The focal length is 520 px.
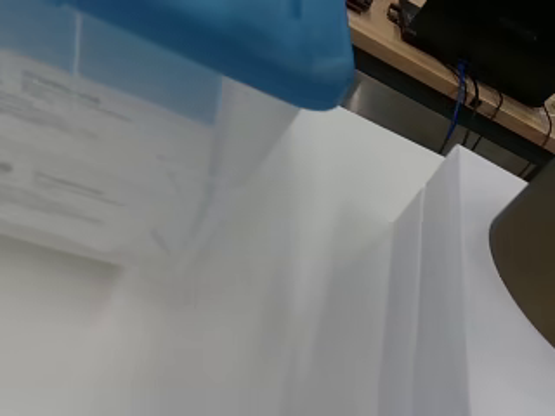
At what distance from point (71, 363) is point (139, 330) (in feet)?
0.14

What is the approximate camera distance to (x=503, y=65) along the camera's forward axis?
113.8 centimetres

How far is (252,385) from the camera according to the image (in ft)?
1.11

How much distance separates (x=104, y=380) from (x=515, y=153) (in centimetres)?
111.8

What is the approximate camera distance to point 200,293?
1.207 feet

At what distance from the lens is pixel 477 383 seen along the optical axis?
287mm

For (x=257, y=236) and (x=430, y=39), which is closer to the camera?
(x=257, y=236)

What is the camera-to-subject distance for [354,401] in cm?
36.3

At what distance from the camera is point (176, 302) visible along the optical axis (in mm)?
355

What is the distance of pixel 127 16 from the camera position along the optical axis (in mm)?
178

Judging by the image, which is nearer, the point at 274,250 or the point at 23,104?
the point at 23,104

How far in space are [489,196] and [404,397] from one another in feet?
0.58

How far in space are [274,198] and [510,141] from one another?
89.4 cm

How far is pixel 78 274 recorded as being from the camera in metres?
0.34

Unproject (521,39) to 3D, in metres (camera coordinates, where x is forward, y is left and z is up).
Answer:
(1.090, -0.495, 0.348)

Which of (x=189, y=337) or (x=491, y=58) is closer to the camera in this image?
(x=189, y=337)

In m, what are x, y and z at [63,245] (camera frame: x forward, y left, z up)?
(0.308, 0.126, -0.022)

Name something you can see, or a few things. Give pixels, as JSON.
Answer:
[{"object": "clear box", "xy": [104, 174]}]
